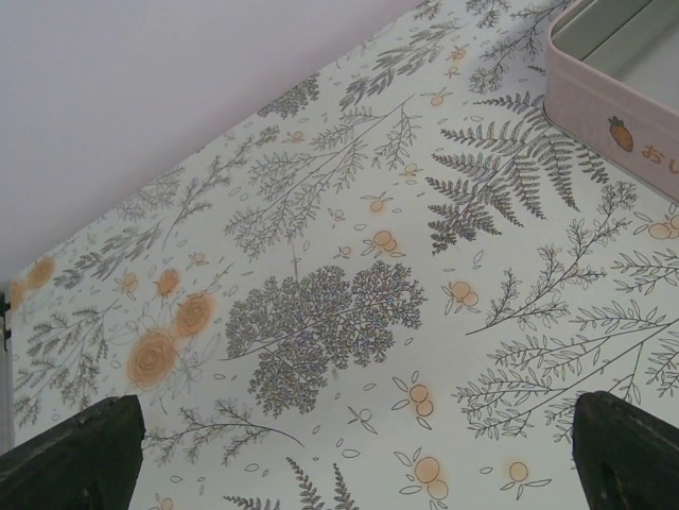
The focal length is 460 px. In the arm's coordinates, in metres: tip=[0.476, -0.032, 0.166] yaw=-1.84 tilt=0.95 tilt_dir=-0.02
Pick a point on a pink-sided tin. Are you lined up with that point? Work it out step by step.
Pink-sided tin: pixel (671, 69)
Going straight down, the gripper lands at: (460, 459)
Gap right in the picture ≈ 0.152 m
Gap up in the picture ≈ 0.214 m
Picture right, in the arm's axes = (cos(yaw), sin(yaw)) = (cos(-1.84), sin(-1.84)) = (-0.266, -0.964)
Picture up, in the arm's axes = (-sin(yaw), cos(yaw)) = (0.964, -0.266)
Move = gap right × picture right + gap up × picture up = 0.152 × (-0.266, -0.964) + 0.214 × (0.964, -0.266) = (0.166, -0.203) m
Goal = tip + move = (0.476, -0.032) + (0.166, -0.203) = (0.642, -0.235) m
Length of the move = √(0.166² + (-0.203)²) = 0.262 m
Lined up (within 0.02 m)? 0.262 ≥ 0.02, so no
